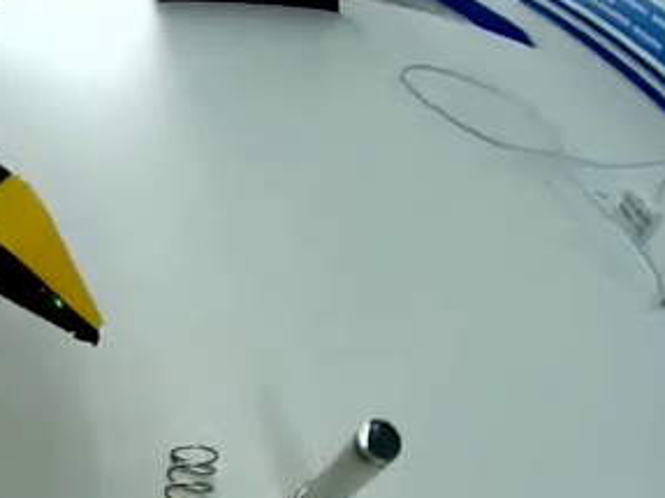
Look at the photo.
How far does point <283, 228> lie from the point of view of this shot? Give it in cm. Looks like 24.1 cm.
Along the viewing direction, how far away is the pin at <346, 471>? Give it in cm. I'd say 11.2 cm.
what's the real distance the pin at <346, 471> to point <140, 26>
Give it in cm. Roughly 45.0 cm.
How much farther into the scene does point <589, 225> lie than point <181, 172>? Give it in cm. Point <589, 225> is 11.5 cm farther back.
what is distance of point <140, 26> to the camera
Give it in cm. I'd estimate 41.9 cm.
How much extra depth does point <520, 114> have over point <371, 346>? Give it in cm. by 29.9 cm
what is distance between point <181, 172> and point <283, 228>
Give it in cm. Around 6.5 cm.
